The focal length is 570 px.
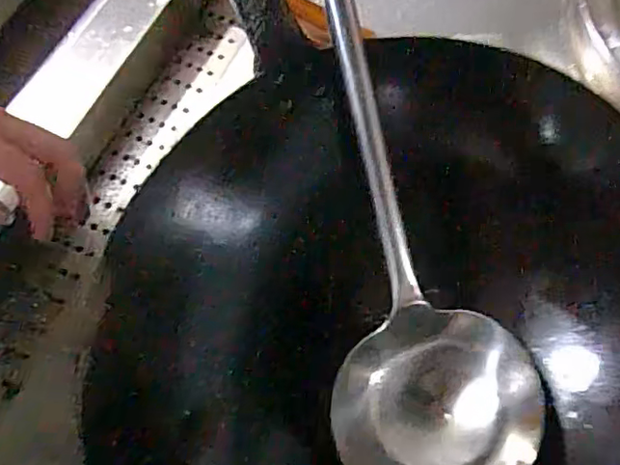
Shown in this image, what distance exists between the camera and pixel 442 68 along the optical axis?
1.140 ft

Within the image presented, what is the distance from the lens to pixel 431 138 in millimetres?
366

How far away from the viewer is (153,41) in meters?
0.526

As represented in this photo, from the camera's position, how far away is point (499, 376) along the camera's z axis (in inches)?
13.84

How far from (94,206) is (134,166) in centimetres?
4.4

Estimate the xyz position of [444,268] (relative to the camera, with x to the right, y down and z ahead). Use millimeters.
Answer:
(91, 23, 378)

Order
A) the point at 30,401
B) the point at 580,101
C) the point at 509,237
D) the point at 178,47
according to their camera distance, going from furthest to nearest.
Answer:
the point at 178,47, the point at 30,401, the point at 509,237, the point at 580,101

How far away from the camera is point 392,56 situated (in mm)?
351

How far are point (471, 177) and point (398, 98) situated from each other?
0.071 metres

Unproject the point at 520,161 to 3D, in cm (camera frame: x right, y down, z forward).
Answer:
(13.8, -4.6, 35.3)

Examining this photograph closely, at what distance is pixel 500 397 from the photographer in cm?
34.6

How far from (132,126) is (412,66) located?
0.908ft

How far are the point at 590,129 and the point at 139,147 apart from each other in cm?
36.9

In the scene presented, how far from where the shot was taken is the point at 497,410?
0.342 m

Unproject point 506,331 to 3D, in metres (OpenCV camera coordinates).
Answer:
(0.127, 0.062, 0.362)

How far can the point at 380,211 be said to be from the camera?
0.374m

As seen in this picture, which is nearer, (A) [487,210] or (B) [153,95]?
(A) [487,210]

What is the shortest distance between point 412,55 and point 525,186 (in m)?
0.113

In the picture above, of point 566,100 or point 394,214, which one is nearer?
point 566,100

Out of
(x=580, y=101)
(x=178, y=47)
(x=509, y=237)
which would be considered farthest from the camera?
(x=178, y=47)

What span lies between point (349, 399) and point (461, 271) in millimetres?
105

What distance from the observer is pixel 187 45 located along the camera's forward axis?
0.527m

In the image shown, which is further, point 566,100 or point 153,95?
point 153,95
